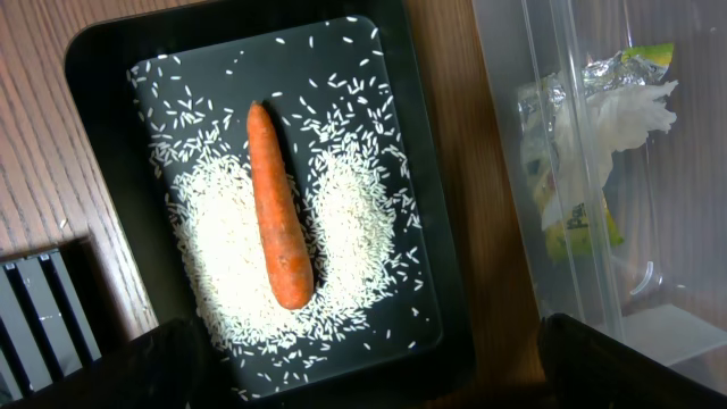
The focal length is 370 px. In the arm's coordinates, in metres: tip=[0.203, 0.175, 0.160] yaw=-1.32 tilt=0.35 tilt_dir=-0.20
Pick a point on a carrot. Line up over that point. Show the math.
Carrot: pixel (281, 234)
Spot straight below the gripper: (326, 219)
Error right in the picture ≈ -0.031 m
Error up in the picture ≈ -0.007 m
Picture right, in the arm's axes = (cos(yaw), sin(yaw)) = (cos(-1.32), sin(-1.32)) = (0.248, -0.969)
Picture up, in the arm's axes = (-sin(yaw), cos(yaw)) = (0.969, 0.248)
Move = error right × picture right + error up × picture up = -0.031 × (0.248, -0.969) + (-0.007) × (0.969, 0.248) = (-0.014, 0.028) m
New position = tip + move = (0.203, 0.175) + (-0.014, 0.028) = (0.189, 0.203) m
Length of the move = √((-0.014)² + 0.028²) = 0.031 m
Lined up before the move (within 0.02 m)? 0.031 ≥ 0.02, so no
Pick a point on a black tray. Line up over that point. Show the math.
Black tray: pixel (125, 41)
Spot straight below the gripper: (326, 219)
Error right in the picture ≈ -0.117 m
Error up in the picture ≈ 0.110 m
Picture right, in the arm's axes = (cos(yaw), sin(yaw)) = (cos(-1.32), sin(-1.32)) = (0.248, -0.969)
Picture up, in the arm's axes = (-sin(yaw), cos(yaw)) = (0.969, 0.248)
Move = error right × picture right + error up × picture up = -0.117 × (0.248, -0.969) + 0.110 × (0.969, 0.248) = (0.078, 0.141) m
New position = tip + move = (0.203, 0.175) + (0.078, 0.141) = (0.281, 0.316) m
Length of the move = √(0.078² + 0.141²) = 0.161 m
Lined up before the move (within 0.02 m)? 0.161 ≥ 0.02, so no
